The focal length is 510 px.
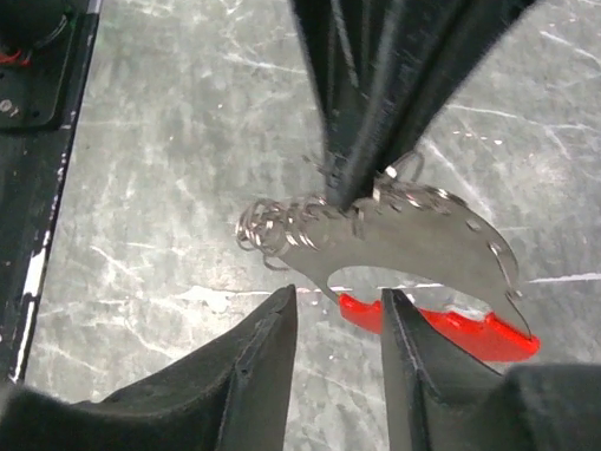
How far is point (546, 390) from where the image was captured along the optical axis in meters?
0.031

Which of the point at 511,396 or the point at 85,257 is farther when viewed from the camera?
the point at 85,257

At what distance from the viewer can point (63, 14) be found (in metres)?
0.449

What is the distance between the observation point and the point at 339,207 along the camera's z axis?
170 millimetres

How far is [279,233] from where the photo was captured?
0.638 feet

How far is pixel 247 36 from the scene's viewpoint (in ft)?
1.398

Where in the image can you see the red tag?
(441, 326)

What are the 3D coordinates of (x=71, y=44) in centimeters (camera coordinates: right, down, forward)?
(-18.8, -15.0, 45.0)

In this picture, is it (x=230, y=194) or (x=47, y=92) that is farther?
(x=47, y=92)

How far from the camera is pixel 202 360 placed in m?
0.095

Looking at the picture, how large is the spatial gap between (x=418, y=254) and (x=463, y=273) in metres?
0.016

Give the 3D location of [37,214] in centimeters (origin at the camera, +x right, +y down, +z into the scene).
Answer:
(-19.3, -0.8, 40.2)

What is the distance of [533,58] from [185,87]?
267 millimetres

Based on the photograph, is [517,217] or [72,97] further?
[72,97]

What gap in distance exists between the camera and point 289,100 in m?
0.394

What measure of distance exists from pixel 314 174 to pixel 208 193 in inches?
3.07

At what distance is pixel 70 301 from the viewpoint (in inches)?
14.53

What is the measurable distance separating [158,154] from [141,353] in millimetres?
148
